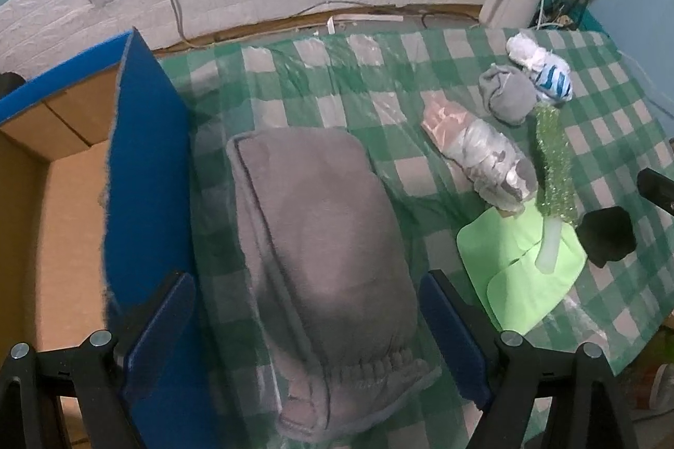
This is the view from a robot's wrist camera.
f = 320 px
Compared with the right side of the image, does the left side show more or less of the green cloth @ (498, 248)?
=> Less
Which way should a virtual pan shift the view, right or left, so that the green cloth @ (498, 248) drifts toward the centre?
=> Right
